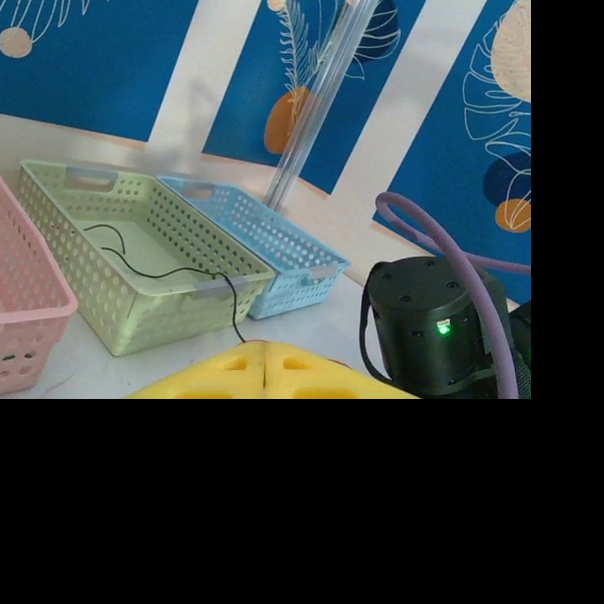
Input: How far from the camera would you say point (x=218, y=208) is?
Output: Somewhere near 0.822 metres.
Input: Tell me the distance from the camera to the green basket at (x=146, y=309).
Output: Around 0.379 metres.
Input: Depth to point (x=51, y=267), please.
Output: Somewhere near 0.338 metres.
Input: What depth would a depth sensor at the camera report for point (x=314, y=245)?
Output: Its depth is about 0.725 metres.
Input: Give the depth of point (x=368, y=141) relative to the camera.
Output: Its depth is about 0.904 metres.
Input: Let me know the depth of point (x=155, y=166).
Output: Its depth is about 0.725 metres.
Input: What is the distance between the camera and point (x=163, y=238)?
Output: It's roughly 0.640 metres from the lens.
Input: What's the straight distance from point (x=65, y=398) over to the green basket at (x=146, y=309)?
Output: I'd say 0.093 metres.
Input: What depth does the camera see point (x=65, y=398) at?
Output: 0.326 metres or so.
